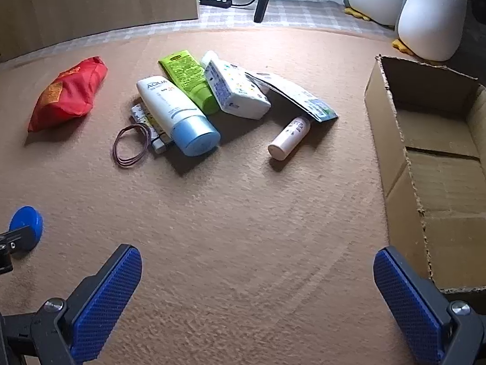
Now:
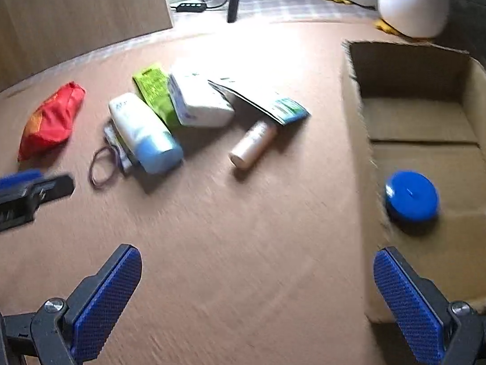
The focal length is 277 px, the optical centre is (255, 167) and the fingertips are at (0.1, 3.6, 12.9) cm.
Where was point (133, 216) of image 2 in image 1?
[165, 197]
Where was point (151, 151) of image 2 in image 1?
[188, 134]
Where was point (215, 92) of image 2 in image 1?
[253, 85]
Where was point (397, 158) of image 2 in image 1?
[414, 164]
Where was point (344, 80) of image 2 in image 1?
[369, 90]
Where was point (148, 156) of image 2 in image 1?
[185, 138]
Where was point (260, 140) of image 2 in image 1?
[297, 134]
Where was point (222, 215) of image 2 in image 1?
[260, 201]
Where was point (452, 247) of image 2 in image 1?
[459, 243]
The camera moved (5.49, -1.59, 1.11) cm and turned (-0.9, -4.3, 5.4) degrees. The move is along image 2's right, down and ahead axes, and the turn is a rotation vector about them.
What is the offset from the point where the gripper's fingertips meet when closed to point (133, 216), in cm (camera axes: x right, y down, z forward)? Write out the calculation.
Match in image 1: (165, 197)
Lens distortion: too large to triangulate
Estimated depth ~ 24.8 cm
Right of the camera ~ -12.0 cm
Down from the camera ~ 4.8 cm
Offset = (right, down, depth) - fingertips = (-12.0, 4.8, 24.8) - (0.1, 3.6, 12.9) = (-12.1, 1.2, 11.9) cm
If I closed now, would that point be between the fingertips? no
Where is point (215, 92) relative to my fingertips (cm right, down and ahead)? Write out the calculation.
Match in image 1: (253, 85)
Lens distortion: small
Without the rotation = (253, 85) rotated by (0.9, 4.3, -5.4) degrees = (266, 80)
Parallax in x = 266 - 215 = 51 px
Pixels from centre = 266 - 255 = 11 px
Depth = (focal length * move right - pixels from centre * move ahead) / parallax = (277 * 5.49 - 11 * 1.11) / 51 = (1520.73 - 12.21) / 51 = 1508.52 / 51 = 29.6 cm
Right of the camera ~ -4.5 cm
Down from the camera ~ -8.3 cm
Offset = (right, down, depth) - fingertips = (-4.5, -8.3, 29.6) - (0.1, 3.6, 12.9) = (-4.6, -11.9, 16.7) cm
If I closed now, would that point be between the fingertips? no
